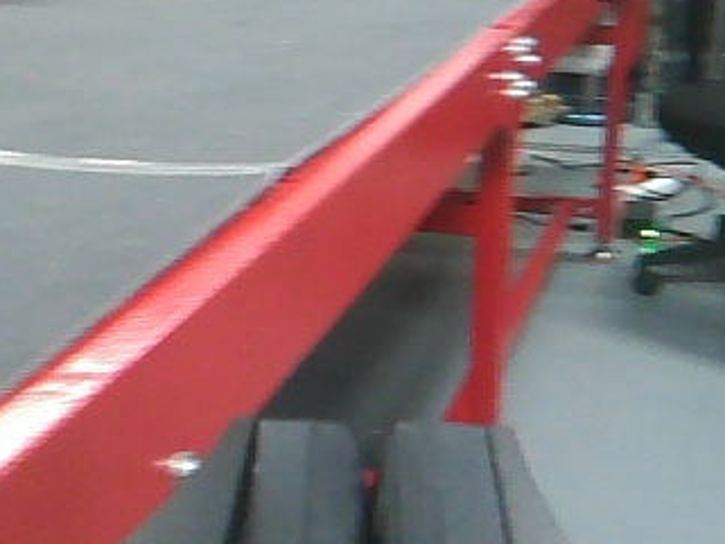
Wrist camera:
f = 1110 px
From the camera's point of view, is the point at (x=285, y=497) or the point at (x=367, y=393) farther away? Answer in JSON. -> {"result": "point at (x=367, y=393)"}
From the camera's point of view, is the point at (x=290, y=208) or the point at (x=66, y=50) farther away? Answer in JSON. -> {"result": "point at (x=66, y=50)"}
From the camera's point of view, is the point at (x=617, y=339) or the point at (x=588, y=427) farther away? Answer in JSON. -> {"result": "point at (x=617, y=339)"}
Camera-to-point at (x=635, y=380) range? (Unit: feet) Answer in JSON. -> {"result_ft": 7.2}
